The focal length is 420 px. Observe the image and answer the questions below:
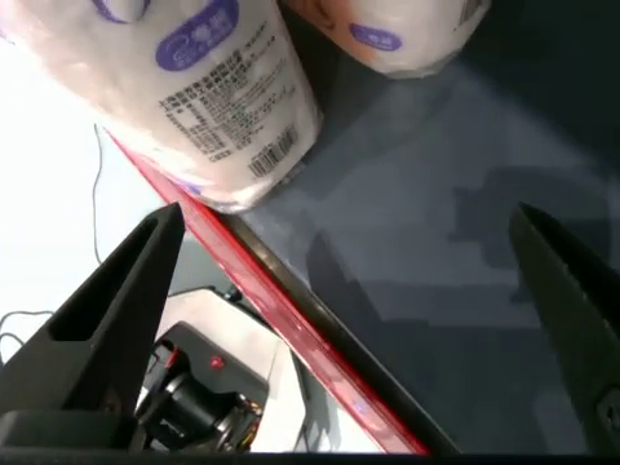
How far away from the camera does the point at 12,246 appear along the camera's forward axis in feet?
4.137

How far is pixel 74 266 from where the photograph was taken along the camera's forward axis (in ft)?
3.980

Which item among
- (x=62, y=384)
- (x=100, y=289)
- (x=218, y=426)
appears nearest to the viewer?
(x=62, y=384)

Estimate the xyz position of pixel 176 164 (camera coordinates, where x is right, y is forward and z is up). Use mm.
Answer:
(-49, 156, 25)

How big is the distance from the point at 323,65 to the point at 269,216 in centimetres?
8.4

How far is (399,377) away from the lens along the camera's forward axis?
0.194 m

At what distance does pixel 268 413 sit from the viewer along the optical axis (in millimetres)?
863

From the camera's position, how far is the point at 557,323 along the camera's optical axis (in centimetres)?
10.0

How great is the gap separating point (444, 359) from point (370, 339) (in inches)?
1.37

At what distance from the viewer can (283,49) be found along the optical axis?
14.1 centimetres

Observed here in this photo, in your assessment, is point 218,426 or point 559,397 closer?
point 559,397

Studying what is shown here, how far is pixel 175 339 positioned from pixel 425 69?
0.865 m

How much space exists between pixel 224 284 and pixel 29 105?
88.4 cm

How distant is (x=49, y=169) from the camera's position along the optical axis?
1.273 meters

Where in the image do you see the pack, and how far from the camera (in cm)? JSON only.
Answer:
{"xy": [209, 89], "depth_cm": 12.4}

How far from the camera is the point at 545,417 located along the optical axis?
0.592ft

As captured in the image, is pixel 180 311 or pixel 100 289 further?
pixel 180 311

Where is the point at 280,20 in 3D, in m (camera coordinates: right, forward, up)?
(-0.009, 0.133, 0.067)
